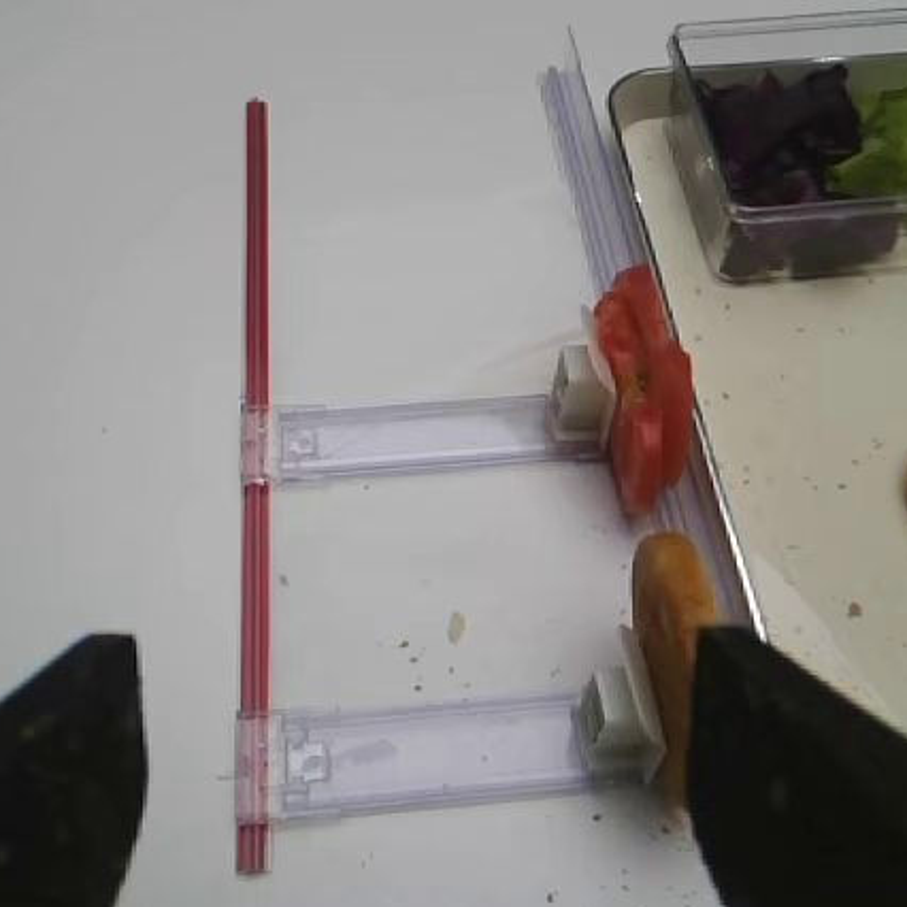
Measured sideways from the fingers, the position of the tray at pixel 822,384 is eighteen centimetres to the right.
The depth at the tray at pixel 822,384 is forty-six centimetres.
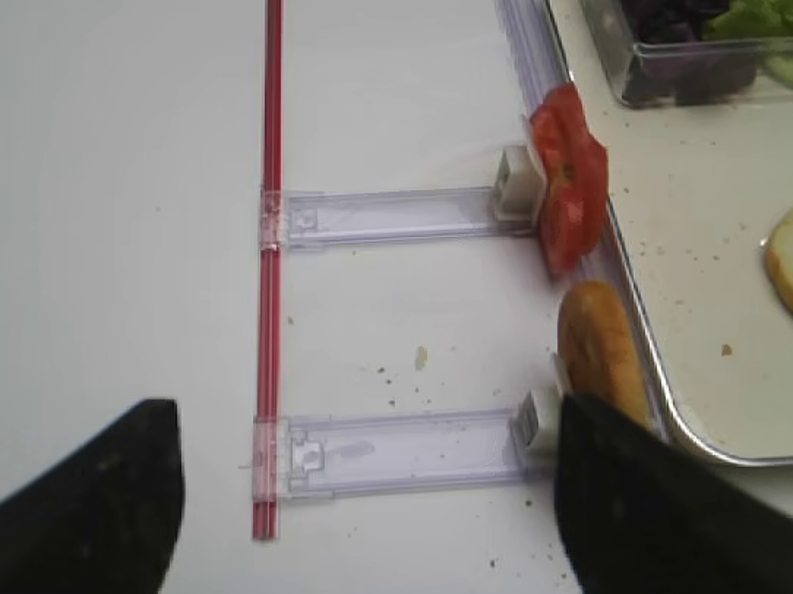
Measured sideways from the fingers, the position of the tray at pixel 707,176 is twenty centimetres to the right.
The depth at the tray at pixel 707,176 is forty-two centimetres.
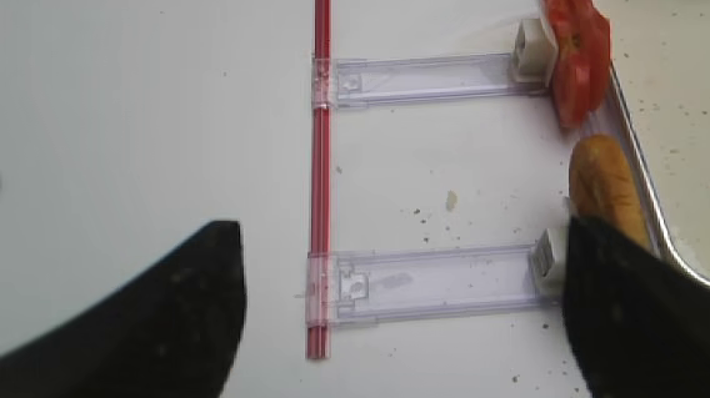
Measured sideways from the fingers, the position of the tray at pixel 693,49 is twenty centimetres to the right.
The depth at the tray at pixel 693,49 is forty-one centimetres.
